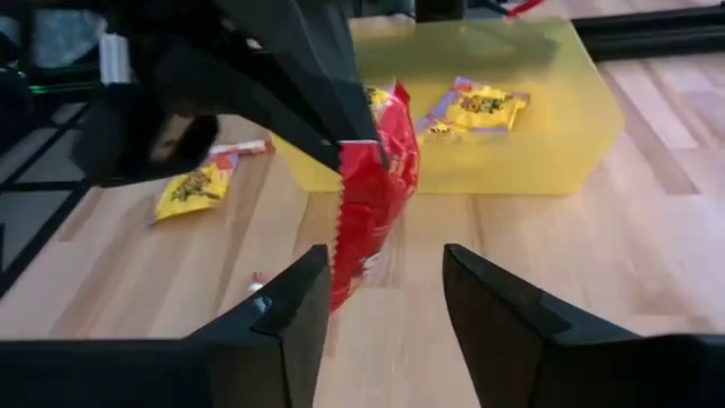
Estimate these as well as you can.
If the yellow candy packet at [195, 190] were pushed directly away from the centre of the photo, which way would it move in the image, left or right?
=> left
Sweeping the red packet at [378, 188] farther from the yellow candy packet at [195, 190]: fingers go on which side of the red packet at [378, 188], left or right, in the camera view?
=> left
